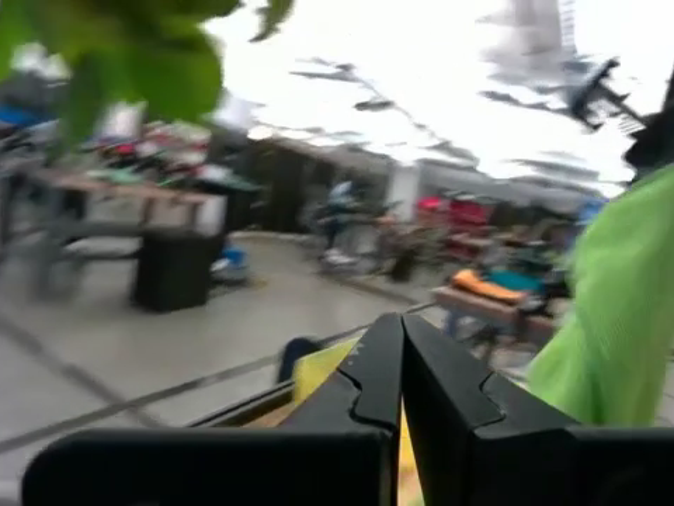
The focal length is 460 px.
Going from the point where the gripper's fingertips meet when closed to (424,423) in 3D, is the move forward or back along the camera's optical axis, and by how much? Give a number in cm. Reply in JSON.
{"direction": "back", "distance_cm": 2.7}

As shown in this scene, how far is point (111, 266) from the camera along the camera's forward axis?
426.4 centimetres

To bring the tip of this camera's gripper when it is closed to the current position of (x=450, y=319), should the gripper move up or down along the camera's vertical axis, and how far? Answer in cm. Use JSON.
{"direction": "down", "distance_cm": 24.2}

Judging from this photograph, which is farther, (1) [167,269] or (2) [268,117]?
(2) [268,117]

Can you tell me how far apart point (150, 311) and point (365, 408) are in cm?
369.8

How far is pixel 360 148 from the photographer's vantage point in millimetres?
5525

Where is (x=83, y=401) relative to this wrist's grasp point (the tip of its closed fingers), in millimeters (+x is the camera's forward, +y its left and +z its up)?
(2091, 1209, -680)

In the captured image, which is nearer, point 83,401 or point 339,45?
point 83,401

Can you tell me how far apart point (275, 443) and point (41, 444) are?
2296 millimetres

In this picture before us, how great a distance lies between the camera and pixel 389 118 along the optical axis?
534.0 cm

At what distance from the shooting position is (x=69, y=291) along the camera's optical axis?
3479 millimetres

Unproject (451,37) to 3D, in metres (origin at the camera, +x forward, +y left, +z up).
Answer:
(4.533, -1.161, 2.178)

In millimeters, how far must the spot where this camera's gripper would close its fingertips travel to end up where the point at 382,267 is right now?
5589

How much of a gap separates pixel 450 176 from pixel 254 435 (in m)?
5.437

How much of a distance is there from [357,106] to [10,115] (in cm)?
335.1

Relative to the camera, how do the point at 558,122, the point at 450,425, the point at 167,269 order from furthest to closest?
the point at 558,122 → the point at 167,269 → the point at 450,425

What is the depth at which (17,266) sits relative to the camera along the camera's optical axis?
3.497 meters

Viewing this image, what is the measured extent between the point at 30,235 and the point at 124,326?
1.063m

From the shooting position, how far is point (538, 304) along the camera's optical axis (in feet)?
5.386

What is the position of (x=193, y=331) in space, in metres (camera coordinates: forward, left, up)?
(3.279, 1.012, -0.553)

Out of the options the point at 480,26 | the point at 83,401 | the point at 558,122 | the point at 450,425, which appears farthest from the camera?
the point at 558,122

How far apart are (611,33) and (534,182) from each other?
1641 mm

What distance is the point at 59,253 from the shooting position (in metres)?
3.623

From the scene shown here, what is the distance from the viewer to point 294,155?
571.0 centimetres

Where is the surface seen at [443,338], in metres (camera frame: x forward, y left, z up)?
(0.088, -0.021, -0.017)

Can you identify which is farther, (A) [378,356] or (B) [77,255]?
(B) [77,255]

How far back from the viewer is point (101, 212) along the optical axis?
3683 mm
